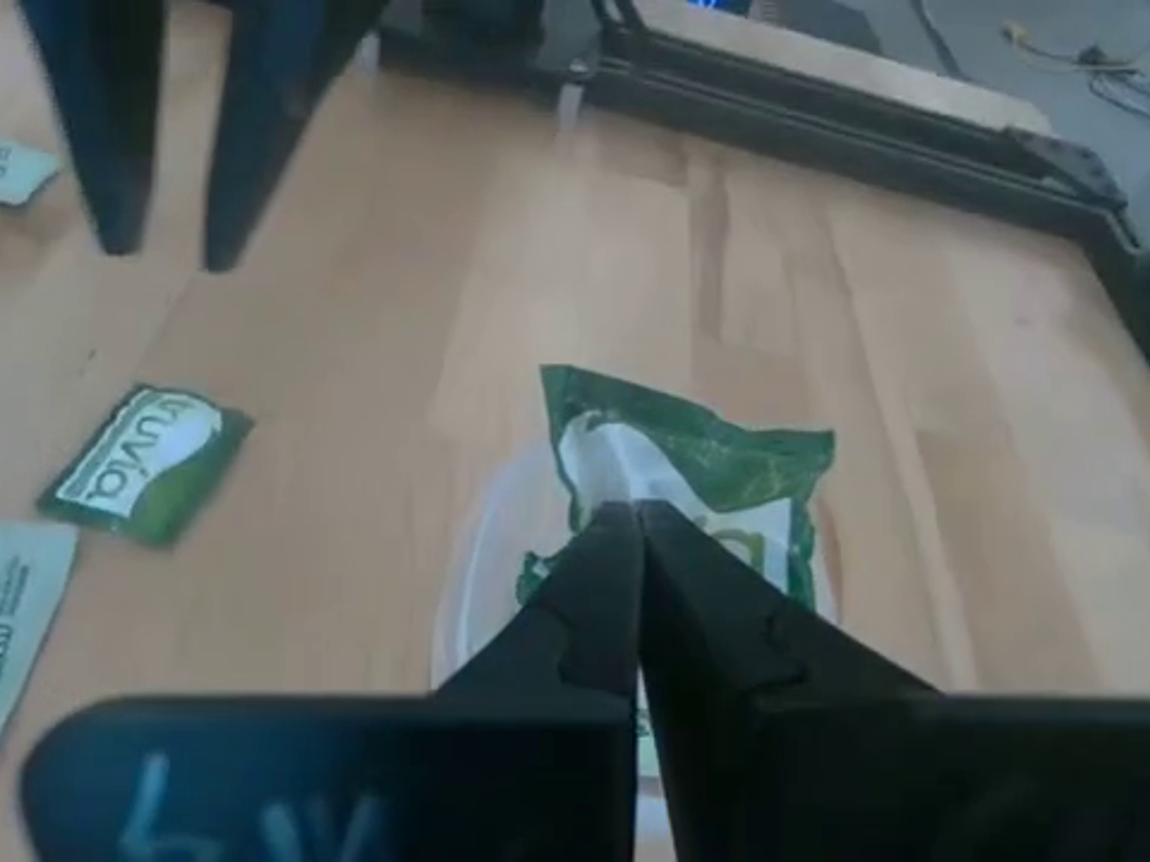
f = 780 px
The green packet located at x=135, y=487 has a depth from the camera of 21.8 centimeters.
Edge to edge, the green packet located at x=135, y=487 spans 5.0 centimeters.
